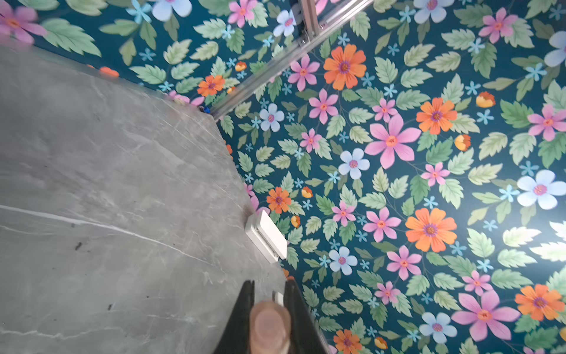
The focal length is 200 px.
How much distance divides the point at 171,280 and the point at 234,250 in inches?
7.09

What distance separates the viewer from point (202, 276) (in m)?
0.366

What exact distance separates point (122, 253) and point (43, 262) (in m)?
0.075

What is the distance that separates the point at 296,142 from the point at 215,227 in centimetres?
36.7

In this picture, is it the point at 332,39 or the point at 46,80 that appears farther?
the point at 332,39

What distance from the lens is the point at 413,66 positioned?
53.6cm

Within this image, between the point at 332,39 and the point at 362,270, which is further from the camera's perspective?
the point at 362,270

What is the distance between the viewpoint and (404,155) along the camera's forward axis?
56.3 cm

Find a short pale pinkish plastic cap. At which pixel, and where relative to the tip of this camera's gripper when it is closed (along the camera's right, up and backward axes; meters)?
[270, 324], offset (0.000, -0.001, 0.019)

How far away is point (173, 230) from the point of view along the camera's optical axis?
1.159ft

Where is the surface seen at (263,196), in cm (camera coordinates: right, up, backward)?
(-3.0, -5.7, -71.5)

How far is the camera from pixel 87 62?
1.176 feet

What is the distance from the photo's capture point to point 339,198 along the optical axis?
2.088 ft

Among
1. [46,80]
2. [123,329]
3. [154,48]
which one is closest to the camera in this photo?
[123,329]

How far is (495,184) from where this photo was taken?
503 millimetres

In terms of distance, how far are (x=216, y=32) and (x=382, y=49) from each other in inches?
17.85

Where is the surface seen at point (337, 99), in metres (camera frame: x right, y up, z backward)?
(0.202, 0.229, -0.606)

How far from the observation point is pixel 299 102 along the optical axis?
64.2 cm
